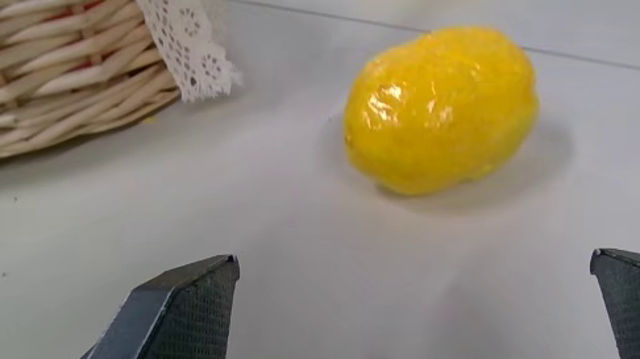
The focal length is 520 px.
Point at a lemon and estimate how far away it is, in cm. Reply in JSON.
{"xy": [443, 105], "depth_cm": 16.4}
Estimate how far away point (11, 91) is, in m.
0.187
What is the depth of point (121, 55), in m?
0.209
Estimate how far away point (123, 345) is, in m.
0.065
